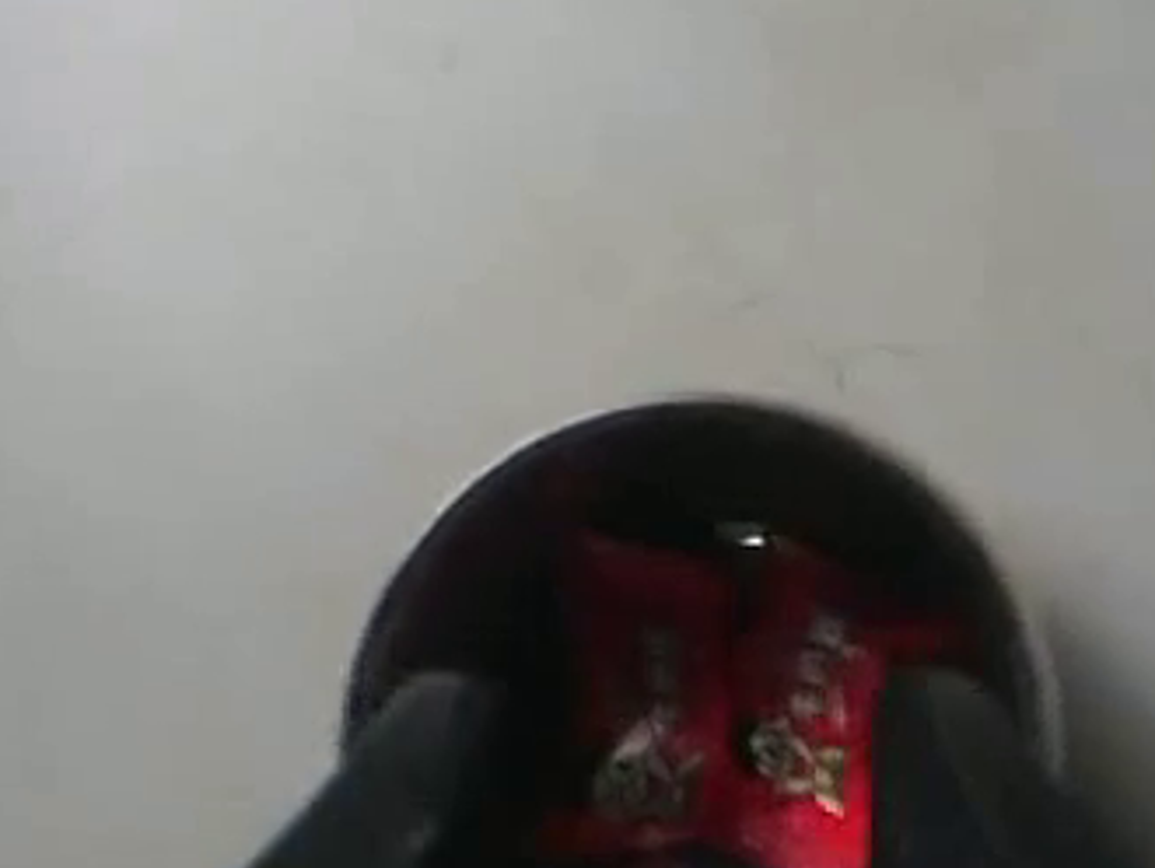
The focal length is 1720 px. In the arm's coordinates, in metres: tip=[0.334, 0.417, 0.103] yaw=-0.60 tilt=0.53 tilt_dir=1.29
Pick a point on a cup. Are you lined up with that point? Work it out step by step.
Cup: at (964, 572)
Where the gripper would land: (807, 711)
Gap right in the picture ≈ 0.018 m
Gap up in the picture ≈ 0.016 m
Picture right, in the arm's axes = (cos(yaw), sin(yaw)) = (cos(-0.60), sin(-0.60)) = (0.825, -0.565)
Picture up, in the arm's axes = (-sin(yaw), cos(yaw)) = (0.565, 0.825)
Move = gap right × picture right + gap up × picture up = 0.018 × (0.825, -0.565) + 0.016 × (0.565, 0.825) = (0.024, 0.003) m
New position = tip + move = (0.334, 0.417) + (0.024, 0.003) = (0.358, 0.420) m
Length of the move = √(0.024² + 0.003²) = 0.024 m
Lined up (within 0.02 m)? 0.024 ≥ 0.02, so no
